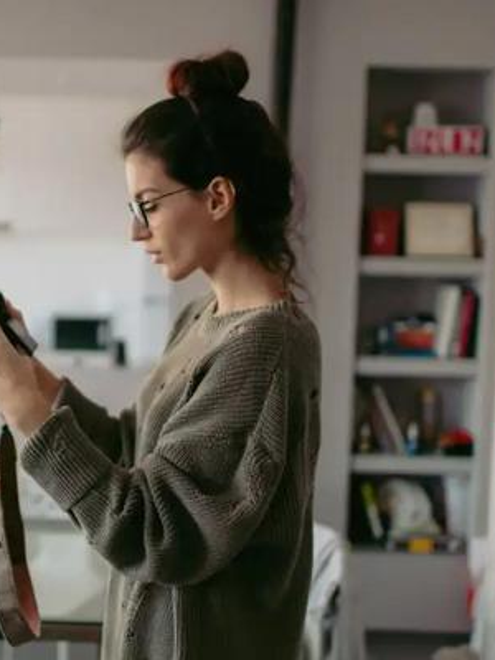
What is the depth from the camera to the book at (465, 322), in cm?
305.1
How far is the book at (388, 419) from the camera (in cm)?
313.1
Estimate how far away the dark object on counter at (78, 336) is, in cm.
532.8
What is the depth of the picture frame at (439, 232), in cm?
303.1
